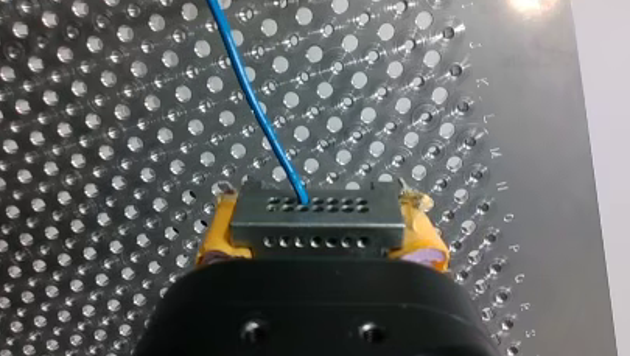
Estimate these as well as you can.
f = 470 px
Q1. What's the range from the camera to the point at <27, 76>? I need it in cm.
A1. 30.8 cm

Q2. How far is the point at <413, 39> from where the picture was taken? I need it in cm.
A2. 27.6 cm

Q3. How much distance lies between the point at <590, 8> and the point at <27, 76>, point to point? I need it in cm.
A3. 35.1 cm

Q4. how far away is the point at <33, 90> from the camera in this shot
I need it in cm.
A4. 31.1 cm

Q5. What is the true 3D distance from the point at <532, 179> to the point at <33, 90>? I need it in cm.
A5. 32.5 cm

Q6. What is the distance between the camera and the point at <532, 179>? I need it in cm.
A6. 28.9 cm

Q7. distance from the point at <481, 310> to the point at <109, 70>? I need it in cm.
A7. 29.0 cm

